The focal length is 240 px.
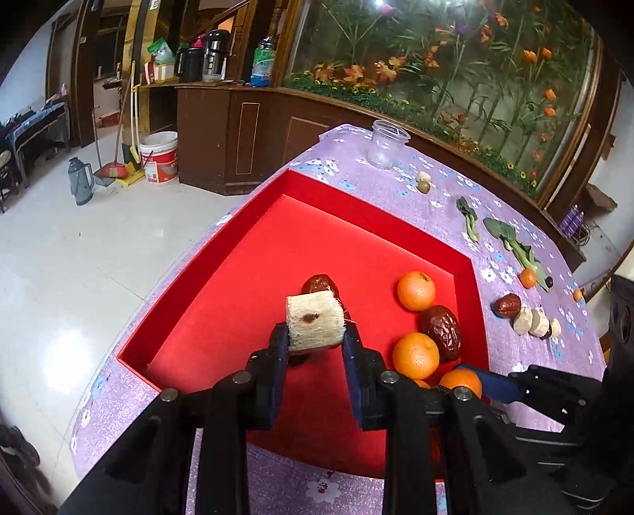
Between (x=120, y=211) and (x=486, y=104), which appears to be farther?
(x=120, y=211)

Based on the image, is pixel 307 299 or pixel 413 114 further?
pixel 413 114

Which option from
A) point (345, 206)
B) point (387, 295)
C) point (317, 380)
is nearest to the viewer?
point (317, 380)

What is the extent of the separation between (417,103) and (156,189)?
175.9 centimetres

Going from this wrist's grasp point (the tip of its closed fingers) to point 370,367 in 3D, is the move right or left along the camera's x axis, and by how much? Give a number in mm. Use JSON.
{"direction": "right", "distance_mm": 20}

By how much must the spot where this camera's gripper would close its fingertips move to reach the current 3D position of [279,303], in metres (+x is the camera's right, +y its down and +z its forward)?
(-0.026, -0.008, 0.045)

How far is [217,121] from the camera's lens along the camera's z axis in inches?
44.76

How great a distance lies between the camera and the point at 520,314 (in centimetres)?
22.5

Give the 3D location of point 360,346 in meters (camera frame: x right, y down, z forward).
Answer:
(0.019, 0.033, 0.098)

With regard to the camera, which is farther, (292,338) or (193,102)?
(193,102)

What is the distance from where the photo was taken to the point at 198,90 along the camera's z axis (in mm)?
991

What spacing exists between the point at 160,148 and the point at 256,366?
1.767m

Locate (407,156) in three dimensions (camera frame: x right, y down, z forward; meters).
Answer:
(0.237, -0.288, 0.554)

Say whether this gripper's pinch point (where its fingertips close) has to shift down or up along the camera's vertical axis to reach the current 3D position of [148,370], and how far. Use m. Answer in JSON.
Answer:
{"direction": "down", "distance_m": 0.028}

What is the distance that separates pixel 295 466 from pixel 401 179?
0.466 meters

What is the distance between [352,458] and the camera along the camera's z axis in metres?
0.115

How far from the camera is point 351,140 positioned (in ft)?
1.642

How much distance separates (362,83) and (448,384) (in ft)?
4.528

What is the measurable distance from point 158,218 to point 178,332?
4.756 ft

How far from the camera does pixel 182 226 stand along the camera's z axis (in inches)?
48.95

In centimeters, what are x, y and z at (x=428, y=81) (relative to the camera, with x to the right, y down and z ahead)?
(59.7, -98.5, 90.4)

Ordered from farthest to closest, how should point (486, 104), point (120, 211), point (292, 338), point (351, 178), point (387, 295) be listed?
point (120, 211) > point (486, 104) > point (351, 178) > point (387, 295) > point (292, 338)

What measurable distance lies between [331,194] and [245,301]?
14.7cm

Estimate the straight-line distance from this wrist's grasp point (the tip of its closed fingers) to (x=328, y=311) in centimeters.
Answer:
2.6

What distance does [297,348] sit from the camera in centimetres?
11.0

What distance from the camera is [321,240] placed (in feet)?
0.767

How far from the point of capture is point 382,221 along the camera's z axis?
252 mm
